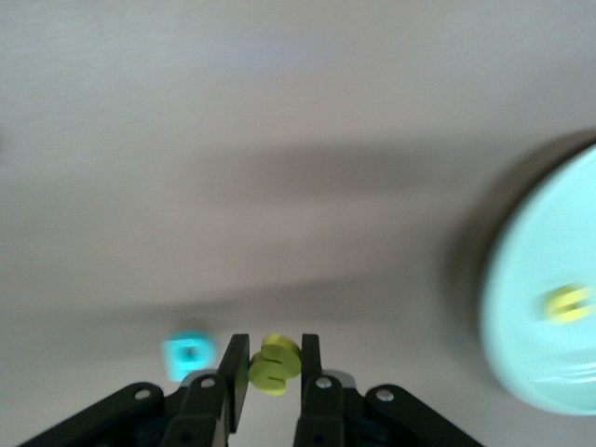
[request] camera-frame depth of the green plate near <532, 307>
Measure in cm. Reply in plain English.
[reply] Along the camera's viewing axis, the green plate near <532, 307> is 23.7 centimetres out.
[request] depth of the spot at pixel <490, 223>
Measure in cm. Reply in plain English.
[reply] Along the camera's viewing axis, the spot at pixel <490, 223> is 22.3 centimetres out.
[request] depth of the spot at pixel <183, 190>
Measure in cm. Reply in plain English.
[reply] Along the camera's viewing axis, the spot at pixel <183, 190> is 19.9 centimetres out.
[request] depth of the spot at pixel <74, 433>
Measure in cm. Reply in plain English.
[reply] Along the camera's viewing axis, the spot at pixel <74, 433> is 9.4 centimetres out.
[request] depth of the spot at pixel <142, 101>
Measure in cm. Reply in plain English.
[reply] Along the camera's viewing axis, the spot at pixel <142, 101> is 18.3 centimetres out.
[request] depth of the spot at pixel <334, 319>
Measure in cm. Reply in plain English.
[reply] Along the camera's viewing axis, the spot at pixel <334, 319> is 23.3 centimetres out.
